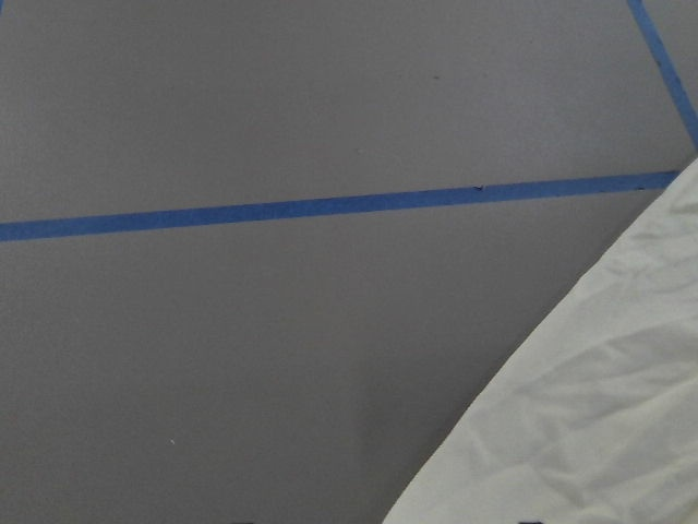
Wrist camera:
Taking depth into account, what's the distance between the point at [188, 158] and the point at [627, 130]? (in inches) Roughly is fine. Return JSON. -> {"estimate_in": 10}
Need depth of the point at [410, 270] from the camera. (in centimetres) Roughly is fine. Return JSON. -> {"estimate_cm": 25}
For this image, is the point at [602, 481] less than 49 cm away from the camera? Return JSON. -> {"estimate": true}
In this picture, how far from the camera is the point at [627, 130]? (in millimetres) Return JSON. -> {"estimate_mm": 286}
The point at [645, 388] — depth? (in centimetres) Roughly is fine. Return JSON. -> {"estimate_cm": 22}
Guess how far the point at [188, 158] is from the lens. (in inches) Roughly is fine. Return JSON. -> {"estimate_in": 11}
